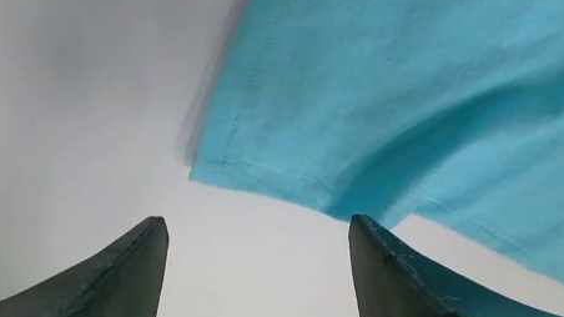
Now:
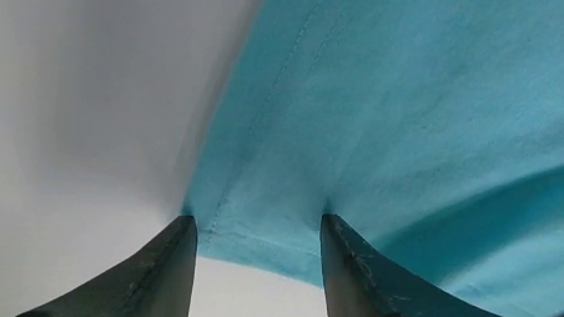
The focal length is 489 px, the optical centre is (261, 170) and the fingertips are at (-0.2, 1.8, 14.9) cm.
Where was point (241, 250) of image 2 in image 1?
[248, 179]
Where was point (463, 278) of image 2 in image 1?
[426, 183]
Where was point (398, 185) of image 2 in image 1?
[373, 110]
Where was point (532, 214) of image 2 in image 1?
[475, 125]
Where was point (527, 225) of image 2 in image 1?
[472, 133]
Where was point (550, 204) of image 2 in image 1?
[488, 117]
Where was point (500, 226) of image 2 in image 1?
[453, 138]
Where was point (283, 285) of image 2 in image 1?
[283, 209]
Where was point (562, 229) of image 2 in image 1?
[497, 134]
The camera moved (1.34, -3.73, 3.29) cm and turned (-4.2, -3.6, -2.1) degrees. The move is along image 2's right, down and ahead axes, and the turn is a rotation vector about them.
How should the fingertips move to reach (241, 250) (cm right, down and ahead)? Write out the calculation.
Same point in image 1: (248, 179)
Lens distortion: small
Without the rotation = (248, 179) rotated by (4.2, 3.6, 2.1) degrees = (279, 143)
Parallax in y = 143 - 250 = -107 px
Pixels from centre = 143 - 170 = -27 px
Depth = (focal length * move down - pixels from centre * move ahead) / parallax = (489 * (-3.73) - (-27) * 3.29) / (-107) = (-1823.97 - (-88.83)) / (-107) = -1735.14 / (-107) = 16.2 cm
Right of the camera = (x - centre x) * depth / focal length = (241 - 261) * 16.2 / 489 = -0.7 cm
Down from the camera = (y - centre y) * depth / focal length = (250 - 170) * 16.2 / 489 = 2.7 cm
From the fingertips = (right, down, depth) - fingertips = (-0.7, 2.7, 16.2) - (-0.2, 1.8, 14.9) = (-0.5, 0.9, 1.3) cm
Between the fingers? maybe
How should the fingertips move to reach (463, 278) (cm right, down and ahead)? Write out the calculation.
Same point in image 1: (426, 183)
Lens distortion: small
Without the rotation = (426, 183) rotated by (4.2, 3.6, 2.1) degrees = (461, 154)
Parallax in y = 154 - 278 = -124 px
Pixels from centre = 154 - 170 = -16 px
Depth = (focal length * move down - pixels from centre * move ahead) / parallax = (489 * (-3.73) - (-16) * 3.29) / (-124) = (-1823.97 - (-52.64)) / (-124) = -1771.33 / (-124) = 14.3 cm
Right of the camera = (x - centre x) * depth / focal length = (463 - 261) * 14.3 / 489 = 5.9 cm
Down from the camera = (y - centre y) * depth / focal length = (278 - 170) * 14.3 / 489 = 3.2 cm
From the fingertips = (right, down, depth) - fingertips = (5.9, 3.2, 14.3) - (-0.2, 1.8, 14.9) = (6.1, 1.4, -0.6) cm
Between the fingers? no
